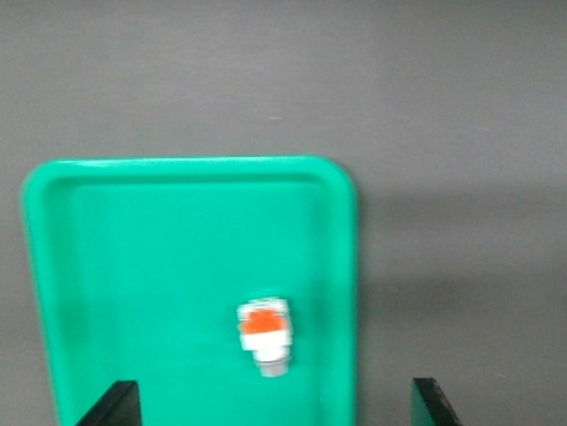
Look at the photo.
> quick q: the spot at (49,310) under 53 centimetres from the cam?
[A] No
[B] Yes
[B] Yes
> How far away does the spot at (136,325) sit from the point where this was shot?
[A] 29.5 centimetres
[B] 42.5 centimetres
[B] 42.5 centimetres
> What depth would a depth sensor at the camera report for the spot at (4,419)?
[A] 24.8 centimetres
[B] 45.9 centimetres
[B] 45.9 centimetres
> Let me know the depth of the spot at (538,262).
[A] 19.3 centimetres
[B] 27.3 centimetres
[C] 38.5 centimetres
[C] 38.5 centimetres
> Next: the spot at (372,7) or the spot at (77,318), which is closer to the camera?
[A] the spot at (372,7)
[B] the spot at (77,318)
[A] the spot at (372,7)
